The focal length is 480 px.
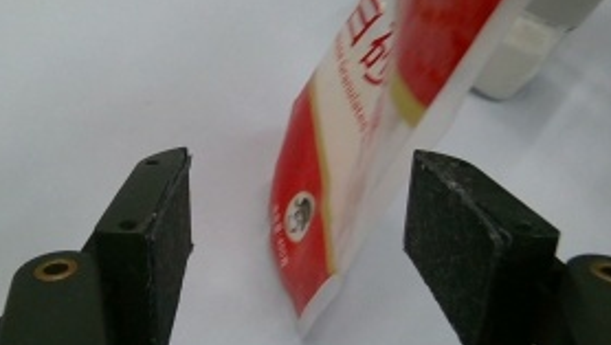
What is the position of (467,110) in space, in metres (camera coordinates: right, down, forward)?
(0.111, -0.043, 0.347)

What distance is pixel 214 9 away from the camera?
0.34 meters

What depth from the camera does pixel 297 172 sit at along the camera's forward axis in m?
0.22

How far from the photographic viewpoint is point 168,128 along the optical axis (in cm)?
26.9

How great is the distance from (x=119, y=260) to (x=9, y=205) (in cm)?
18.5

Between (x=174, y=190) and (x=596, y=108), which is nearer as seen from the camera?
(x=174, y=190)

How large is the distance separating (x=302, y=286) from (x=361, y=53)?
0.10 meters

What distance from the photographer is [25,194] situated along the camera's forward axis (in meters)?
0.22

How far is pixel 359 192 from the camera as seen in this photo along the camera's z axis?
0.528ft

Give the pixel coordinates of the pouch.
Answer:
[381, 104]

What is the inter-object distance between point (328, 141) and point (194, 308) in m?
0.10

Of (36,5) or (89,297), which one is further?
(36,5)

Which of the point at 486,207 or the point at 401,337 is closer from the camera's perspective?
the point at 486,207

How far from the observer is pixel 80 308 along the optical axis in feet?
0.20

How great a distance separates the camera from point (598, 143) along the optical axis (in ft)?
1.19

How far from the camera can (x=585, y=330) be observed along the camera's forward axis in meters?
0.07

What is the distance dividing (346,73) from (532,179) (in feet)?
0.60

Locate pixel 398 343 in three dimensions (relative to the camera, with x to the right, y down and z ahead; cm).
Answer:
(4.4, 8.2, 23.1)
